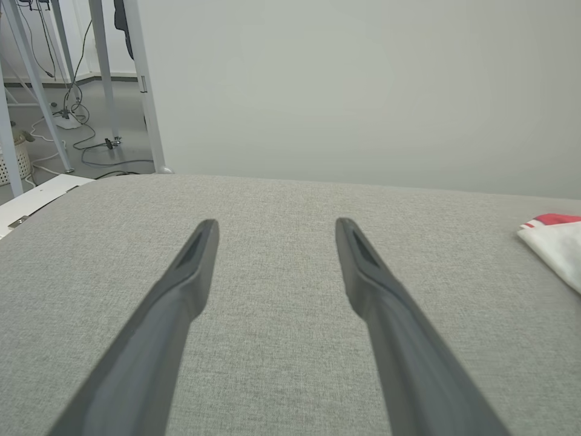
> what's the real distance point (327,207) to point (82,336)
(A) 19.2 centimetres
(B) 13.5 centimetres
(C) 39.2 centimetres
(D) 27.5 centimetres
D
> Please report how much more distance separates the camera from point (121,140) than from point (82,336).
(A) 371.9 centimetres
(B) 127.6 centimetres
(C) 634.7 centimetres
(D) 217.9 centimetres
B
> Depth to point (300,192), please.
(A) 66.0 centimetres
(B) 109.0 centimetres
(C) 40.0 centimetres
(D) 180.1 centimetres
C
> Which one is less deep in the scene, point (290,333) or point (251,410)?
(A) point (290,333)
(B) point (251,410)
B
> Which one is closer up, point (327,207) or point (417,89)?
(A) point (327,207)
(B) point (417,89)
A
